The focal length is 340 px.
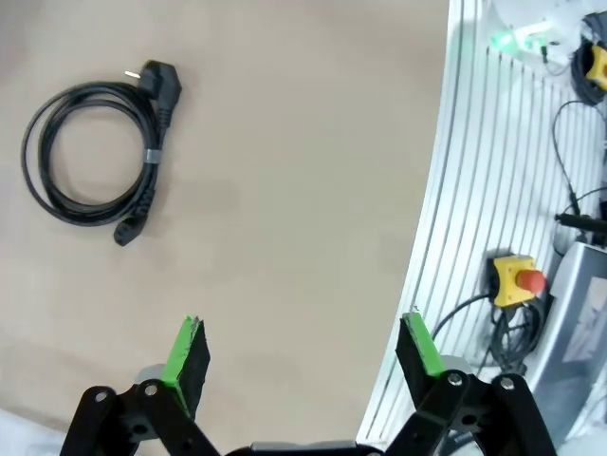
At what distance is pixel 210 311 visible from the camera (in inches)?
13.50

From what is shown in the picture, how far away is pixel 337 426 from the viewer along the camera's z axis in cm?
39.7

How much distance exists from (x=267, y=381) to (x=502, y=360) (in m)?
0.483

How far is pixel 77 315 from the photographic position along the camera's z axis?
32.1 cm

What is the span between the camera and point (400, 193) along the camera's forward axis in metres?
0.351

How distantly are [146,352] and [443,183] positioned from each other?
0.483m

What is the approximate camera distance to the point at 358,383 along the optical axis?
15.26 inches

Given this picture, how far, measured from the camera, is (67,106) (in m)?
0.277

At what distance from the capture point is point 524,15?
0.414 meters

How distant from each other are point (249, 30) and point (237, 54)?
0.029 meters

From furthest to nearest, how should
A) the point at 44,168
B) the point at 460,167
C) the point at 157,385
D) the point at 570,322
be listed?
1. the point at 570,322
2. the point at 460,167
3. the point at 44,168
4. the point at 157,385

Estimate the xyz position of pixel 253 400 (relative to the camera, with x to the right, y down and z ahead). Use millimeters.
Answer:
(-59, 195, 371)

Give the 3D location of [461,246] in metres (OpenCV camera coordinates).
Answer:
(0.267, 0.020, 0.540)

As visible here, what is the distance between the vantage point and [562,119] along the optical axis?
529 millimetres

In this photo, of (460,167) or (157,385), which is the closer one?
(157,385)

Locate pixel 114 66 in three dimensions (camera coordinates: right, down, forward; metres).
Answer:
(-0.192, -0.170, 0.283)

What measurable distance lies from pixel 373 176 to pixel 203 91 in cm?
19.0

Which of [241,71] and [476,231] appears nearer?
[241,71]

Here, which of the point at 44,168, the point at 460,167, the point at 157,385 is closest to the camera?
the point at 157,385

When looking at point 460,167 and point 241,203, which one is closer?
point 241,203

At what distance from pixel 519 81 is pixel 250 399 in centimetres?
67.5

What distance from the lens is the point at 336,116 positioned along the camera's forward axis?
32.7 cm

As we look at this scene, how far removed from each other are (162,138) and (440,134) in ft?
1.340
